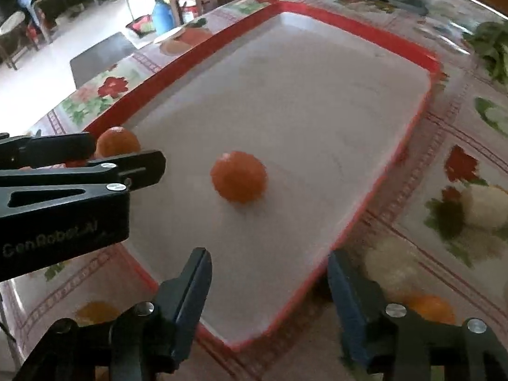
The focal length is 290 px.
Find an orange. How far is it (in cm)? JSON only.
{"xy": [238, 174], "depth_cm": 16.5}
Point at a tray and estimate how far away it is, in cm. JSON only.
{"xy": [321, 94], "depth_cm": 23.4}
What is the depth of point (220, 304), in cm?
14.9
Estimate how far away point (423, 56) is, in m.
0.227
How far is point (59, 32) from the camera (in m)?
2.353
